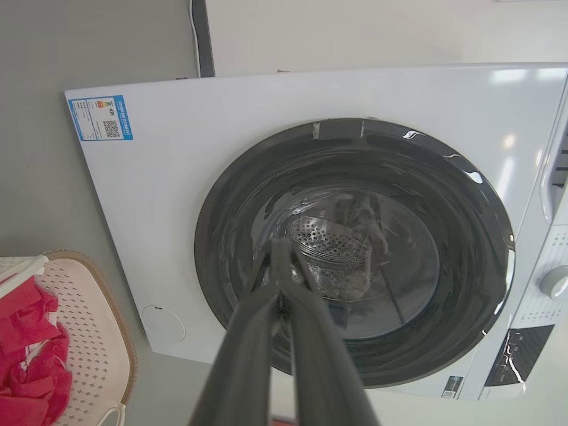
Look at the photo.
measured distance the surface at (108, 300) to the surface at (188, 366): 59.5 cm
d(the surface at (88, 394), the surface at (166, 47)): 79.0 cm
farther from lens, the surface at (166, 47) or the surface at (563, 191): the surface at (166, 47)
